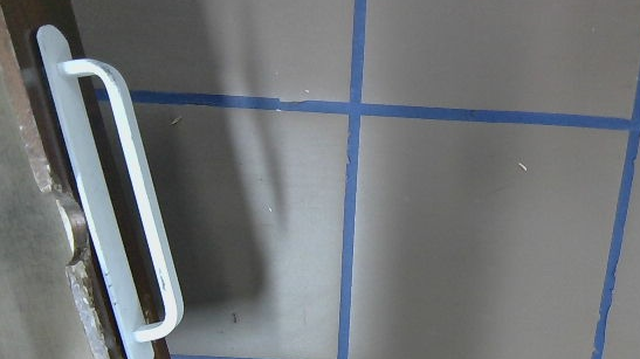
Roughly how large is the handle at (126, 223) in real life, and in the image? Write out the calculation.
Physical size ≈ 16.4 cm
Edges: (80, 58), (158, 338)
Size in pixels = √((158 - 80)² + (338 - 58)²) = 291 px
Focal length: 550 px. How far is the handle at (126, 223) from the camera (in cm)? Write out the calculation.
Distance = focal length · physical size / size in pixels = 550 · 16.4 / 291 = 31.0 cm
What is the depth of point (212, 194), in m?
0.475
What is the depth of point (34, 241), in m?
0.360
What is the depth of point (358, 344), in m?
0.510
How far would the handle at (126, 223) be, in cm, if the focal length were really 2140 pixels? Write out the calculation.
Distance = focal length · physical size / size in pixels = 2140 · 16.4 / 291 = 120.6 cm
